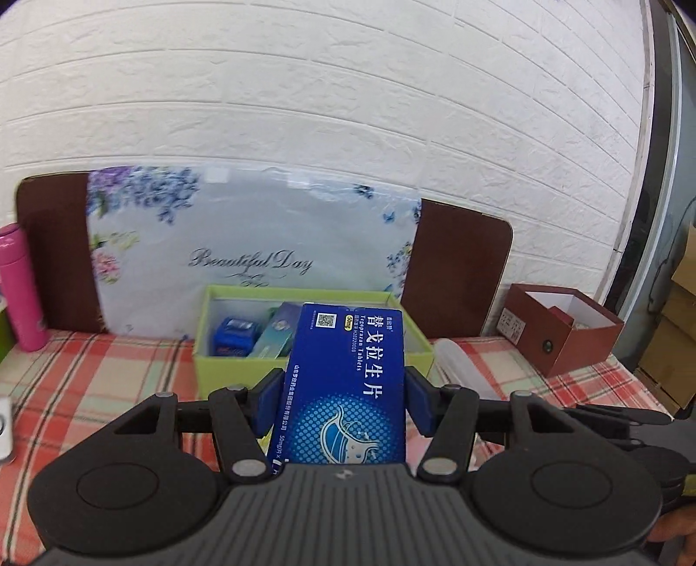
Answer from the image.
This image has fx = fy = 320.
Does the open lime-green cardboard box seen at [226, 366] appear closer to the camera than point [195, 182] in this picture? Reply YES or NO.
YES.
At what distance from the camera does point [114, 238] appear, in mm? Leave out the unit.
358
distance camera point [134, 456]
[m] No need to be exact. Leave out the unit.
0.06
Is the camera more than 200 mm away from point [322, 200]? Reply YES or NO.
YES.
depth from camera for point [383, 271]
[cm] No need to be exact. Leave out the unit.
50
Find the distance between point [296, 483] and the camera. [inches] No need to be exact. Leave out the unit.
2
